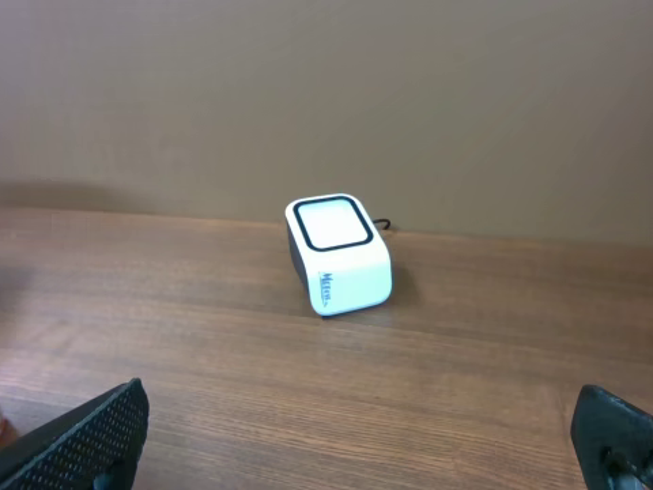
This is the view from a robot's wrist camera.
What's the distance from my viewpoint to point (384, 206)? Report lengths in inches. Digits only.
24.5

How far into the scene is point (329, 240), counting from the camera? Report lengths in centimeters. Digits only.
45.7

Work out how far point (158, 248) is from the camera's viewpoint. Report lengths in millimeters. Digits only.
626

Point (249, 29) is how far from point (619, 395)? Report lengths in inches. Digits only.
22.2

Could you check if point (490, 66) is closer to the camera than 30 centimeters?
no

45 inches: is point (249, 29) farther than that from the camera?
no

